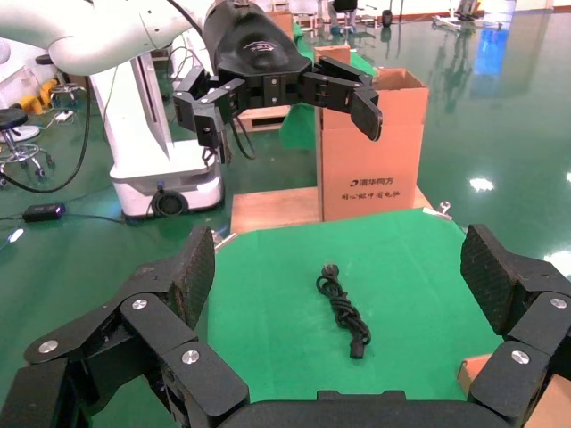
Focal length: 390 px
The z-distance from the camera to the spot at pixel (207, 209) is 249 centimeters.
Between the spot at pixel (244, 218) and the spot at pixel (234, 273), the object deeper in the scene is the spot at pixel (244, 218).
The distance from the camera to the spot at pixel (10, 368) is 166 centimeters.
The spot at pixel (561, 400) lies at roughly 53 centimeters from the camera.
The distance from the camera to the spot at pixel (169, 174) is 229 centimeters.
